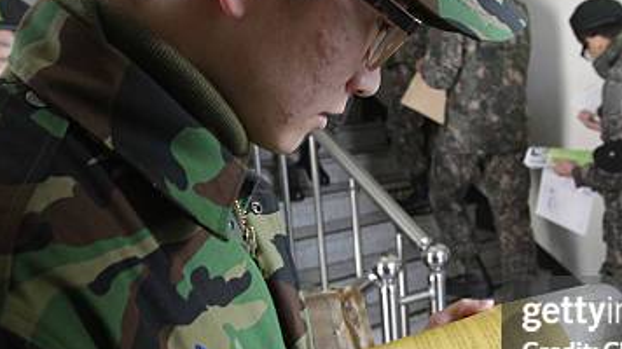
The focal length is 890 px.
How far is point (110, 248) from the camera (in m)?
0.760
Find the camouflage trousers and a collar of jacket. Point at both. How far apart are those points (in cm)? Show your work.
Camouflage trousers: at (497, 191), depth ~ 292.3 cm
Collar of jacket: at (133, 100), depth ~ 78.9 cm
Offset in the image plane ~ 54.5 cm
Depth offset = 292.3 - 78.9 = 213.4 cm
Straight-line distance = sqrt(offset in the image plane**2 + depth offset**2) = sqrt(54.5**2 + 213.4**2) = 220.2 cm
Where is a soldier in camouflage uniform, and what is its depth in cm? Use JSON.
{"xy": [481, 152], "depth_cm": 286.1}
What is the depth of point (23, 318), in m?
0.714
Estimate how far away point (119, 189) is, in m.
0.781
